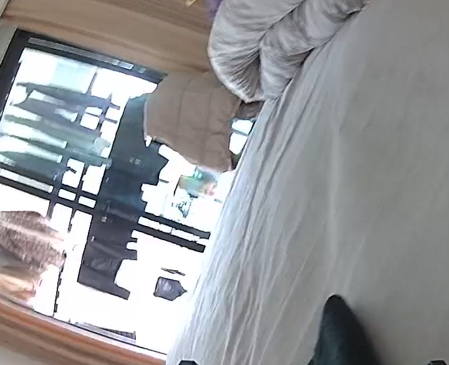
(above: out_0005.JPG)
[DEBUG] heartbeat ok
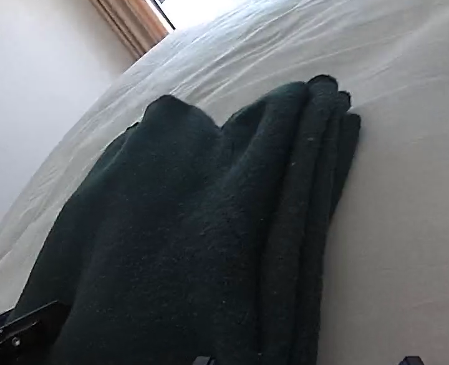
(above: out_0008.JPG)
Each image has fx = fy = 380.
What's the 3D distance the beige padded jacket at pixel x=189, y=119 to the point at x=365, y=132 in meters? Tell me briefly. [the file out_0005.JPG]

roughly 2.0 m

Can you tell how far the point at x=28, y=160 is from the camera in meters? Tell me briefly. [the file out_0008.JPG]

Somewhere near 1.7 m.

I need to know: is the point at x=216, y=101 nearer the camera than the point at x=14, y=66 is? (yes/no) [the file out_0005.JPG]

Yes

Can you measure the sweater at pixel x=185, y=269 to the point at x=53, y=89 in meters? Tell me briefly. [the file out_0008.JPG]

About 2.2 m, straight-line.

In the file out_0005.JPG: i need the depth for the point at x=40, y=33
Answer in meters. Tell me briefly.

2.7 m, roughly.

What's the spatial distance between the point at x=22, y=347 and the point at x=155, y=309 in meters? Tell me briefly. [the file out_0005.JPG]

About 1.3 m.

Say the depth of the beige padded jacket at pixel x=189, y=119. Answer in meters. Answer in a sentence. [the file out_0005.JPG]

It's roughly 2.4 m from the lens.

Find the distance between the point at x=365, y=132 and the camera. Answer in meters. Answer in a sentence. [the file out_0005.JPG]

The depth is 0.4 m.

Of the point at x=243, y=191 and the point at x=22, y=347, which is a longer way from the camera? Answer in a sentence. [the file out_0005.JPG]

The point at x=22, y=347 is the farther one.

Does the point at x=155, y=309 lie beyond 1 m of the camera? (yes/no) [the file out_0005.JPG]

Yes

